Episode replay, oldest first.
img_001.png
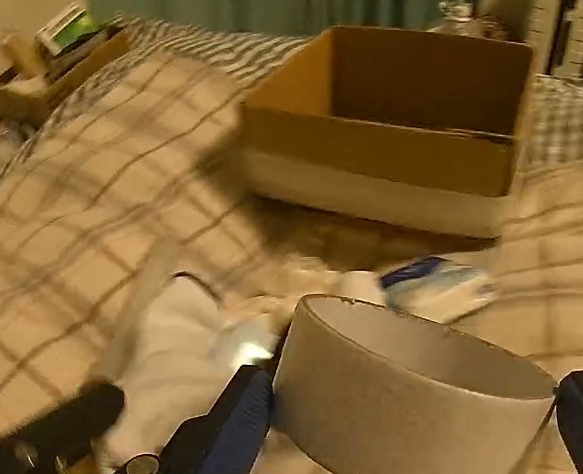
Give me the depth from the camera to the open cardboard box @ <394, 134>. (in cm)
30.5

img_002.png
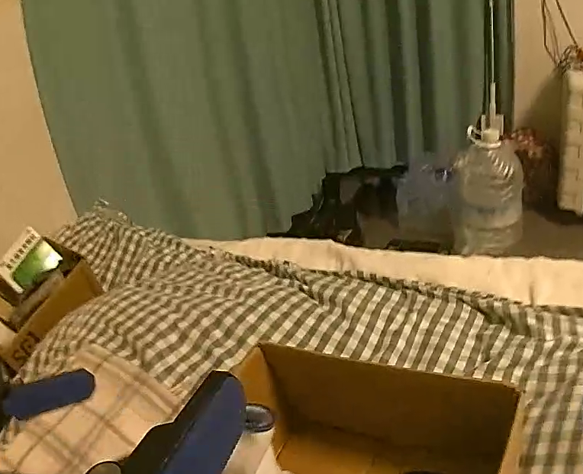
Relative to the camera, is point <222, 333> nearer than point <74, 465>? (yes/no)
No

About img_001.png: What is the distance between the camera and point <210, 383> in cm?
19.5

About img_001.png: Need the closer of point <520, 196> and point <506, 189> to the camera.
point <506, 189>

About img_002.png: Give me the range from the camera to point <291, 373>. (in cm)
38.6

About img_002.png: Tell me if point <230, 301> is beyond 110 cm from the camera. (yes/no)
No

